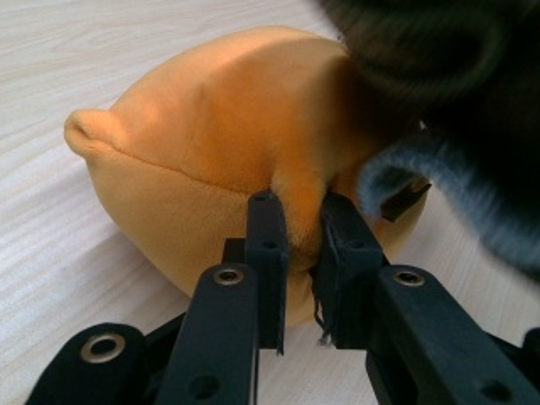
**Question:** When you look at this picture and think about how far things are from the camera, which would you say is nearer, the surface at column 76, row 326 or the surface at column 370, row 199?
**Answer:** The surface at column 370, row 199 is closest.

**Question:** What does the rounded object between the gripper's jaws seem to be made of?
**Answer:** It seems to be made of soft, plush fabric.

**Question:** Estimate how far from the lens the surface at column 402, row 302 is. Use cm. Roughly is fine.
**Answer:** Roughly 6 centimeters.

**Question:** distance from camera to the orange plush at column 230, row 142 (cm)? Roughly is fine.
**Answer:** Roughly 12 centimeters.

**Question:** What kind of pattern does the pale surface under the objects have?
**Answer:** It has a streaky, wood-grain pattern.

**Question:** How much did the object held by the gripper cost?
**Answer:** The photo doesn't show its price, so I can't tell.

